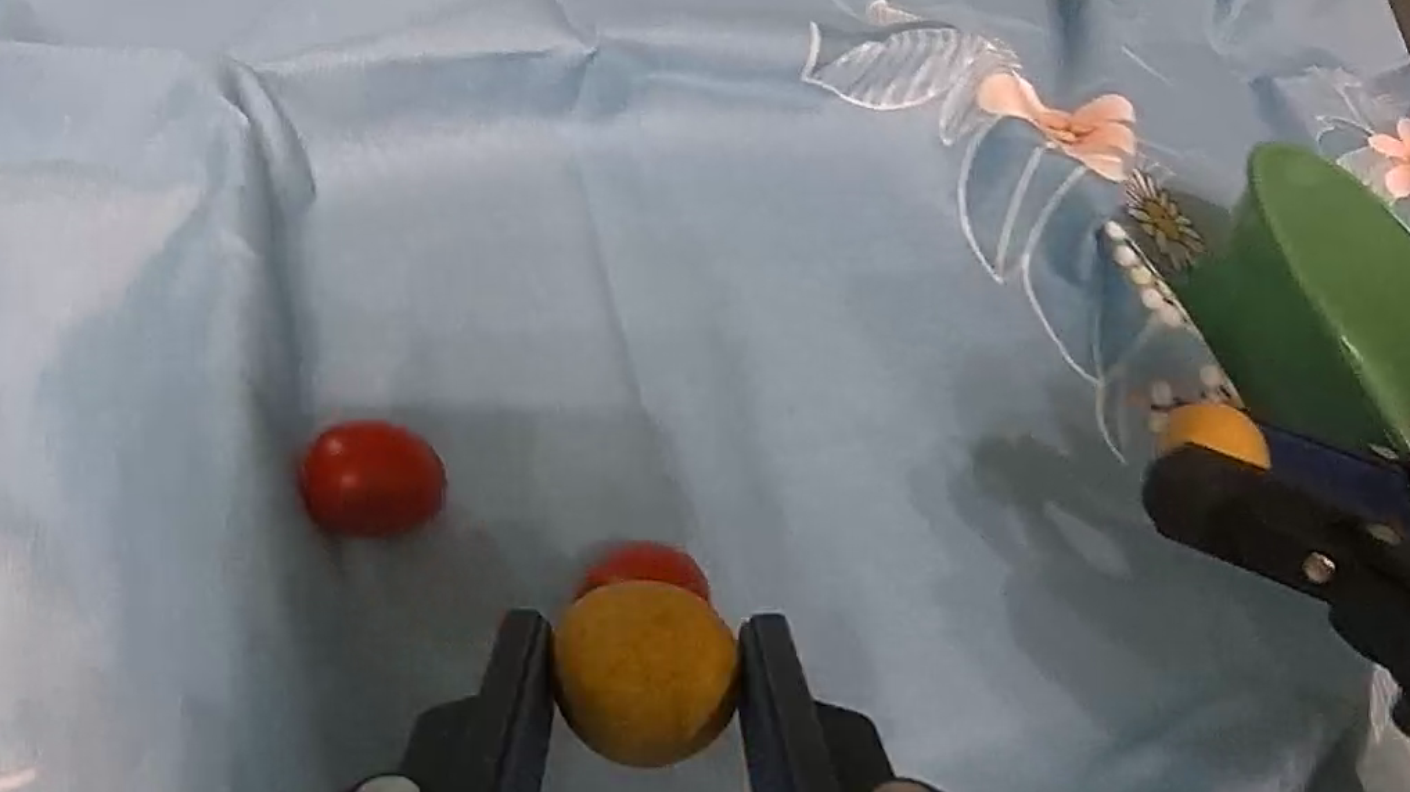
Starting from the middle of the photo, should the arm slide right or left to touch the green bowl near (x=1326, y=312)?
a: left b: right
b

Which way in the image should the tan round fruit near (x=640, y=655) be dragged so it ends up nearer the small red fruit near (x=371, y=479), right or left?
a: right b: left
b

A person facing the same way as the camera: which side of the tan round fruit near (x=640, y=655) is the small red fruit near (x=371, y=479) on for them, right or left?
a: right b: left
b

